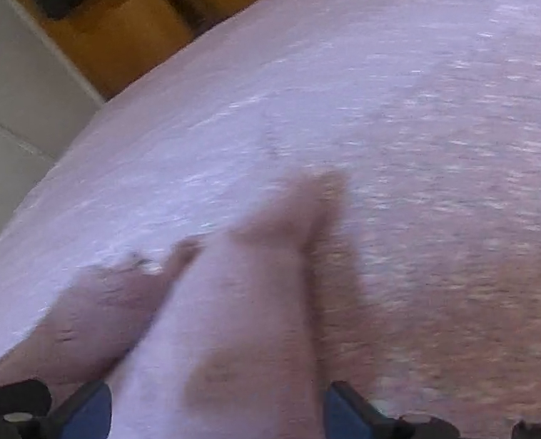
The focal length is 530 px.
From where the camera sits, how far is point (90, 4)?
3034 millimetres

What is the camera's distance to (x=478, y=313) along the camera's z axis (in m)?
0.223

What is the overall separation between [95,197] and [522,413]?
0.707 m

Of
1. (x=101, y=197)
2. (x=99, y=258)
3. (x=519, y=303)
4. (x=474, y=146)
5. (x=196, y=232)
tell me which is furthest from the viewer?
(x=101, y=197)

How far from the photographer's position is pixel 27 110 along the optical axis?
272.5 centimetres

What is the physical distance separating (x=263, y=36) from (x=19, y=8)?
2965mm

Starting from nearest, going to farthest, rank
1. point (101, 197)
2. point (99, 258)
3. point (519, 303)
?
point (519, 303) → point (99, 258) → point (101, 197)

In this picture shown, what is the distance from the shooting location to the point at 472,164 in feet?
0.997

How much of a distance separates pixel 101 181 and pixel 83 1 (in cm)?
249.9

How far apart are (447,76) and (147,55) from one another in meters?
3.052

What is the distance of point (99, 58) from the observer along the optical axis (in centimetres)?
328.1

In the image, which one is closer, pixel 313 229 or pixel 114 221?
pixel 313 229

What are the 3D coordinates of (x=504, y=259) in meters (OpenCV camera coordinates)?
(0.112, 0.017, 0.235)

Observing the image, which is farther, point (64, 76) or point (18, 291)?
point (64, 76)

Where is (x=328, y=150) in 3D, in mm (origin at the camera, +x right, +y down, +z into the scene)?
(48, -57, 430)

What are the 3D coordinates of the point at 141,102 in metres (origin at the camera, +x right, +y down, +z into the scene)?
(-0.286, -0.267, 1.153)

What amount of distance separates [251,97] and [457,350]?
517 millimetres

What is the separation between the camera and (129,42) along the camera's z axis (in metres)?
3.147

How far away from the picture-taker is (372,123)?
1.381ft

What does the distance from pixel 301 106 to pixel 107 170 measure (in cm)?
42.8

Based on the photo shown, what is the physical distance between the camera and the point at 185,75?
1101 millimetres

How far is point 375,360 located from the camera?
23.7 centimetres

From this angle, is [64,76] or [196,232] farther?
[64,76]
